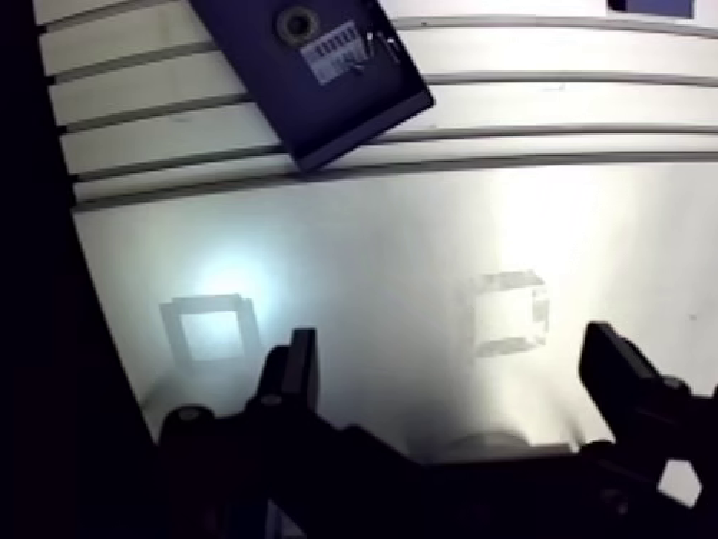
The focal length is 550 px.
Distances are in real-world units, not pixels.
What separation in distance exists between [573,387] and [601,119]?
0.306 m

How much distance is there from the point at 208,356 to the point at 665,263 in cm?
49.6

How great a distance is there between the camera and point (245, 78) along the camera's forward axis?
0.430m

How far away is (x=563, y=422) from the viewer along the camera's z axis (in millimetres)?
617

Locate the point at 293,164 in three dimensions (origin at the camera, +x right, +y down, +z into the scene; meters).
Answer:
(-0.058, -0.093, 0.479)

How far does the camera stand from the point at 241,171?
481 mm

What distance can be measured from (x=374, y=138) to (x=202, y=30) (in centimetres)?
17.4

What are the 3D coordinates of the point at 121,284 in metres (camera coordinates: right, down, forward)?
(-0.238, 0.015, 0.516)

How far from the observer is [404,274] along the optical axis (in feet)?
1.705

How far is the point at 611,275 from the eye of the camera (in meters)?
0.528

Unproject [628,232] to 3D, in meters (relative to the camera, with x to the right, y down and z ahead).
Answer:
(0.271, -0.037, 0.507)

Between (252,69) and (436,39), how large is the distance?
15.5 centimetres

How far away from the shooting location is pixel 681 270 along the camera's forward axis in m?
0.527

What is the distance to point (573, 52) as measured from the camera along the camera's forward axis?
43.4cm

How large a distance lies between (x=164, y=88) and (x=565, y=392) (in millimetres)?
531

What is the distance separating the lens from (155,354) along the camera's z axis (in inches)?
21.86

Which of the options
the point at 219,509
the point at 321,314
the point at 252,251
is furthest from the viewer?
the point at 321,314

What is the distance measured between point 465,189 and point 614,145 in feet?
0.512

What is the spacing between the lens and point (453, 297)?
53.3 cm

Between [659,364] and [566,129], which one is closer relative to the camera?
[566,129]

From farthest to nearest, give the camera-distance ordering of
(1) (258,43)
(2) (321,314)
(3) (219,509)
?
(2) (321,314), (1) (258,43), (3) (219,509)

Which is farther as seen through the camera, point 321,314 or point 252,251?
point 321,314
